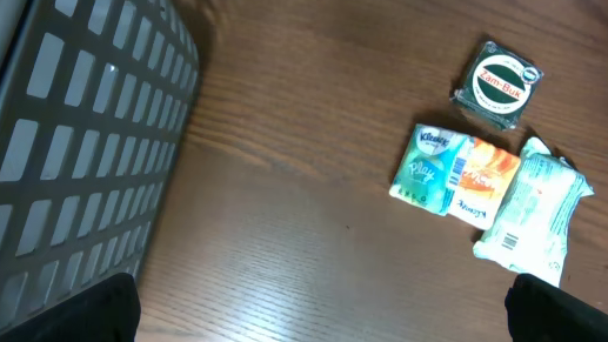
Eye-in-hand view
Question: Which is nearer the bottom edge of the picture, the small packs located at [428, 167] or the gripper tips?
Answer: the gripper tips

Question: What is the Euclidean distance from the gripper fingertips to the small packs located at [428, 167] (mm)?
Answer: around 269 mm

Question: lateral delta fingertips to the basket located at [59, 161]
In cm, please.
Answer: 12.7 cm left

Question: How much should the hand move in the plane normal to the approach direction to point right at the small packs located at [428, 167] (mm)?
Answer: 99 mm right / 84 mm down

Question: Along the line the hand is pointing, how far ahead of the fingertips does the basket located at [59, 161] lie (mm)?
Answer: around 96 mm

